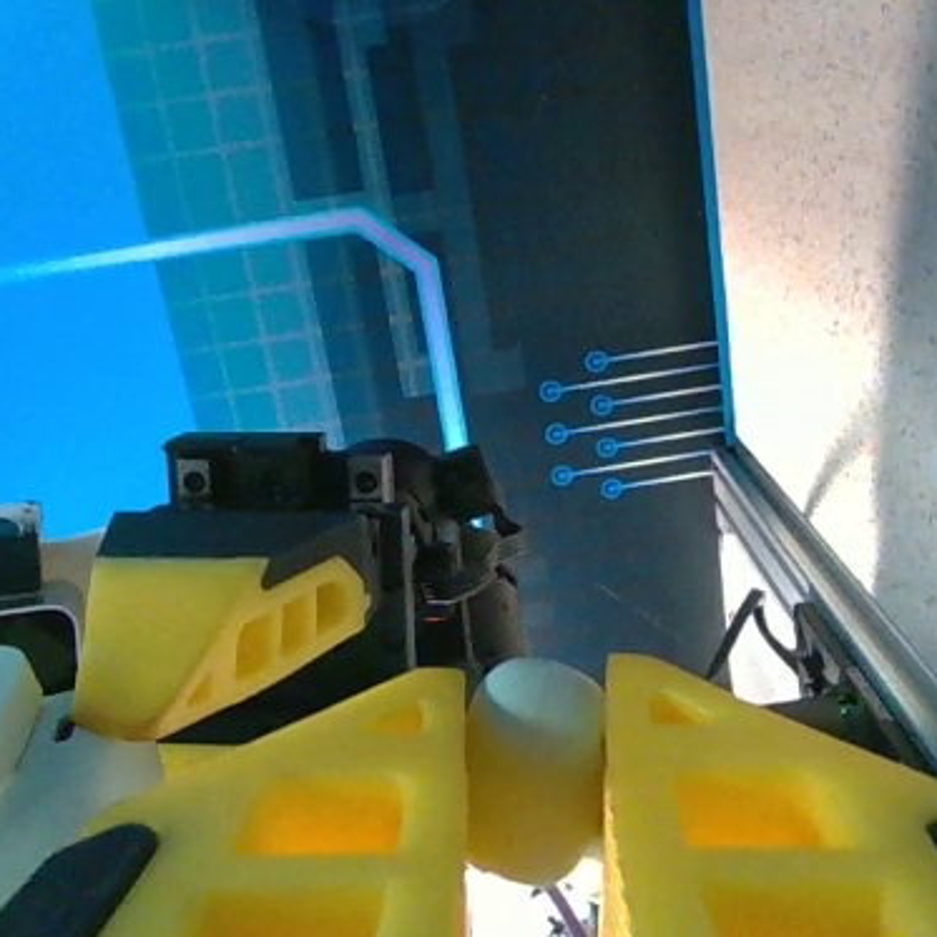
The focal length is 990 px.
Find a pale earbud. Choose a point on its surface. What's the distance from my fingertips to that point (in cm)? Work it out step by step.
Where the fingertips would meet: pixel (535, 717), depth ≈ 9.3 cm
Pale earbud: pixel (536, 757), depth ≈ 8.2 cm
Ahead = object depth - fingertip depth = 8.2 - 9.3 = -1.1 cm
Right of the fingertips ≈ 0.0 cm
Down from the fingertips ≈ -0.1 cm
Straight-line distance = √(ahead² + right² + down²) = √((-1.1)² + 0.0² + (-0.1)²) = 1.1 cm
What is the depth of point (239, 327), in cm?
74.6
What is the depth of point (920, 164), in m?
0.37
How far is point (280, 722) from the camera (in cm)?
24.1
